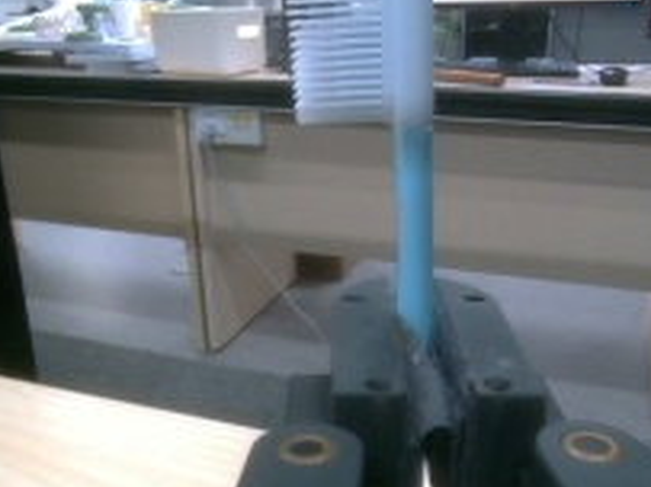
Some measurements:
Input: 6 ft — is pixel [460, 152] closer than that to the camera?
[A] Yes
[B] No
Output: A
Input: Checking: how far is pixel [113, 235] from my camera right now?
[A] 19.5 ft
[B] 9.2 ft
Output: B
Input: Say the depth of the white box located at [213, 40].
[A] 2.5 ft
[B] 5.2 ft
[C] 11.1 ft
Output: B
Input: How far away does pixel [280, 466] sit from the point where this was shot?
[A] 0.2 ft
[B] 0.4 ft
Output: A
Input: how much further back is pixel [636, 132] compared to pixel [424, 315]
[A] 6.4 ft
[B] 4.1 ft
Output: B
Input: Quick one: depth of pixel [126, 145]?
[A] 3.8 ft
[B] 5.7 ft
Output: B
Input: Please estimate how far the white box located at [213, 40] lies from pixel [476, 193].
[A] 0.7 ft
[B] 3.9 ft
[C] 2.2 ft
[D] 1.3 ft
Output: C
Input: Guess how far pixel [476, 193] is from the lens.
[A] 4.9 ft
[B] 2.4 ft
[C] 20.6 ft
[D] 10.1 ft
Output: A
